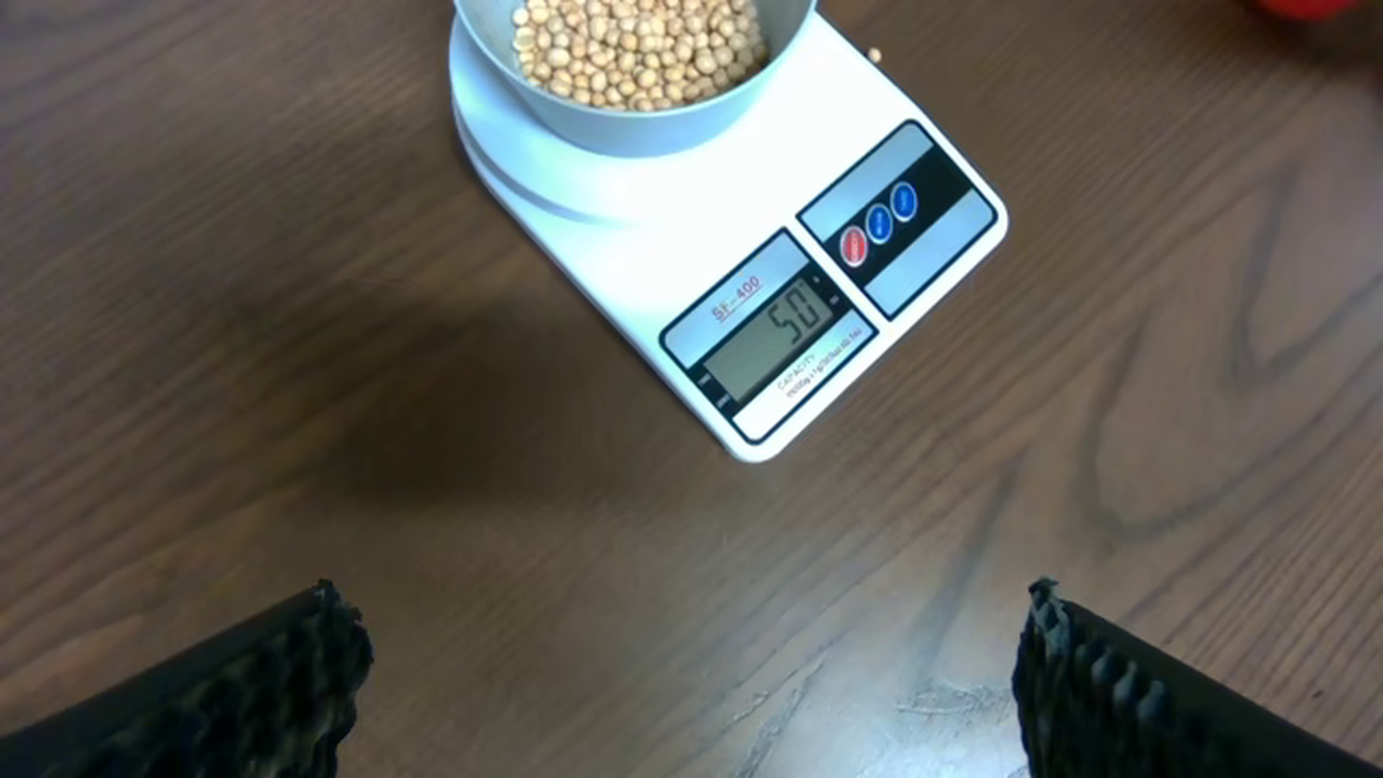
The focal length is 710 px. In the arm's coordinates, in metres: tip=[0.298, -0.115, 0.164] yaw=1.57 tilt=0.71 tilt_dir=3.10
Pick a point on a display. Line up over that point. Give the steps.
Display: at (783, 331)
Going straight down, the gripper lands at: (677, 595)
Offset right in the picture ≈ 0.038 m
Offset up in the picture ≈ 0.097 m
Picture right, in the arm's axes = (cos(yaw), sin(yaw)) = (cos(1.57), sin(1.57)) = (0.001, 1.000)
Picture up, in the arm's axes = (-sin(yaw), cos(yaw)) = (-1.000, 0.001)
Move = offset right × picture right + offset up × picture up = 0.038 × (0.001, 1.000) + 0.097 × (-1.000, 0.001) = (-0.097, 0.038) m
Goal = tip + move = (0.298, -0.115) + (-0.097, 0.038) = (0.201, -0.077) m
Distance to move = √((-0.097)² + 0.038²) = 0.104 m
Lined up before moving (within 0.02 m)? 0.104 ≥ 0.02, so no
